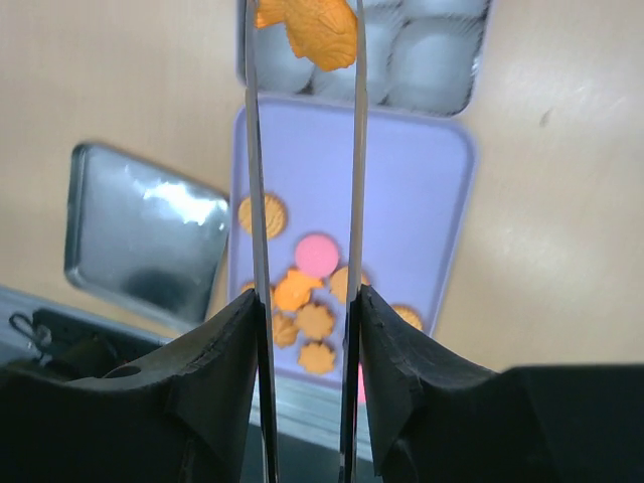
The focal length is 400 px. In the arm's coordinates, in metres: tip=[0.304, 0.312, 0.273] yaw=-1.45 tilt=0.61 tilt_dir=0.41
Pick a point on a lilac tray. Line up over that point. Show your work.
Lilac tray: at (421, 160)
Going straight down, the gripper lands at: (368, 192)
Gap right in the picture ≈ 0.046 m
Gap up in the picture ≈ 0.030 m
Picture right, in the arm's axes = (cos(yaw), sin(yaw)) = (cos(-1.45), sin(-1.45)) = (0.121, -0.993)
Picture up, in the arm's axes = (-sin(yaw), cos(yaw)) = (0.993, 0.121)
Move = gap right × picture right + gap up × picture up = 0.046 × (0.121, -0.993) + 0.030 × (0.993, 0.121) = (0.035, -0.042) m
Goal = tip + move = (0.304, 0.312) + (0.035, -0.042) = (0.339, 0.270) m
Length of the move = √(0.035² + (-0.042)²) = 0.055 m
Lined up already (within 0.02 m)? 0.055 ≥ 0.02, so no
